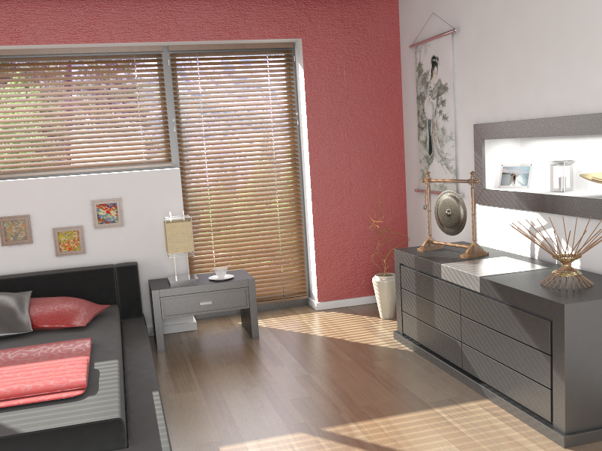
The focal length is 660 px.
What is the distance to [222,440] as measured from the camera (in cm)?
300

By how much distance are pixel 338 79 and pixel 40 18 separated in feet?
7.10

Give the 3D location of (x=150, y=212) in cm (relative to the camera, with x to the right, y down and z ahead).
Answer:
(-108, -9, 475)

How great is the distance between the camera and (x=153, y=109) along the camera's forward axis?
4.96 m

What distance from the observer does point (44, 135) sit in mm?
4758

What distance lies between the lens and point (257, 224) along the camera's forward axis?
528 cm

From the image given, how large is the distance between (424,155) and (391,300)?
1.11 meters

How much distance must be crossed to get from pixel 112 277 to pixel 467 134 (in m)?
2.58

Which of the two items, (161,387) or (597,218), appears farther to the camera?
(161,387)

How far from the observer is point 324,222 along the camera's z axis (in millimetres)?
5227

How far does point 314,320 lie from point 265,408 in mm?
1668

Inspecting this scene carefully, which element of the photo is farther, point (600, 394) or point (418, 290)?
point (418, 290)

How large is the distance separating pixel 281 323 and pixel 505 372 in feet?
6.94

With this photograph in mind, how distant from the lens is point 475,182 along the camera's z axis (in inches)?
149

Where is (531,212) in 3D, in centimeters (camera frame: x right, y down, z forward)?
(131, -7, 379)

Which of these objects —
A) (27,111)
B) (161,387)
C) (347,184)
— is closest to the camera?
(161,387)

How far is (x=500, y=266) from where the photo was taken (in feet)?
11.5

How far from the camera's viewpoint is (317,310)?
5.26 metres

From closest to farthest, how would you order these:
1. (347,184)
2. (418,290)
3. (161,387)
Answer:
(161,387) < (418,290) < (347,184)

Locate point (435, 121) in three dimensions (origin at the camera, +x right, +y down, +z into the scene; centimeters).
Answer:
(96, -74, 476)

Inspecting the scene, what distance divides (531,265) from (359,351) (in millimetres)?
1231

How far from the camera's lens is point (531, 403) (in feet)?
9.75
